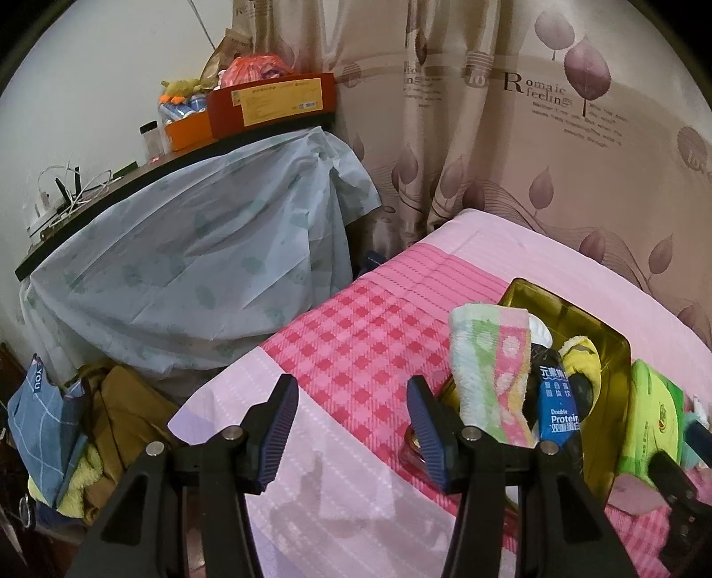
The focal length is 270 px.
1. camera-to-point at (164, 147) minus camera-to-point at (503, 435)? Measure in meters.
0.497m
2. Work out how far the point at (553, 214) is from the camera's viewpoint. Measure in meters.
0.394m
3. So how far away from us is the point at (235, 208) in this picture? Measure in meters.
0.570m
